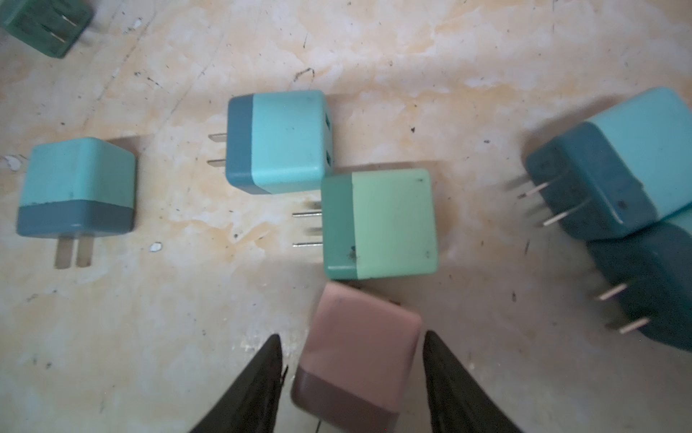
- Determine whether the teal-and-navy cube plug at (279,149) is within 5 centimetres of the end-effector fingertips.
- no
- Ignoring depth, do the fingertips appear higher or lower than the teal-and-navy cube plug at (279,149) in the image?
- lower
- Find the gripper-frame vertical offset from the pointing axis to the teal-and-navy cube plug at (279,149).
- 6.2 centimetres up
